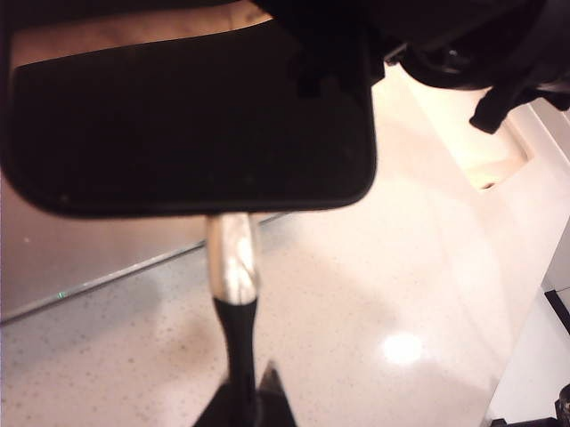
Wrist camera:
Question: Which one is closer to the lens, the spot at (359, 303) or the spot at (52, 330), in this image?
Answer: The spot at (52, 330).

Question: Measure how far the spot at (528, 291) and the spot at (17, 176) are from each other. [centimetres]
Answer: About 53 cm.

Question: Depth to the spot at (17, 176), please. [centimetres]
Answer: About 6 cm.

Question: What depth does the camera see the spot at (313, 152) at? [centimetres]
Answer: About 9 cm.

Question: The spot at (412, 60) to the spot at (313, 152), how far? [centimetres]
Answer: About 7 cm.

Question: Estimate depth: the spot at (276, 351). [centimetres]
Answer: About 21 cm.

Question: Distance of the spot at (412, 60) from the lens? [centimetres]
Answer: About 14 cm.

Question: If I'm looking through this camera, how far away is the spot at (528, 291)? [centimetres]
Answer: About 47 cm.

